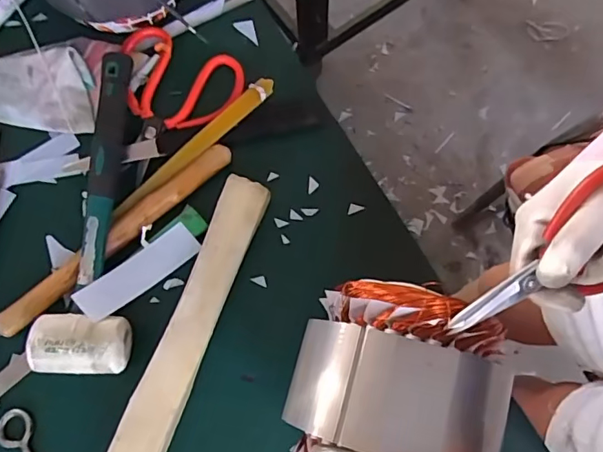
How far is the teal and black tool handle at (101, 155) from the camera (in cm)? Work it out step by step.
Edges: (119, 51), (89, 283)
Physical size ≈ 21.0 cm
Size in pixels = sqrt((119 - 89)^2 + (283 - 51)^2) = 234 px
Focal length ≈ 500 px
Distance = focal length * physical size / size in pixels = 500 * 21.0 / 234 = 44.9 cm
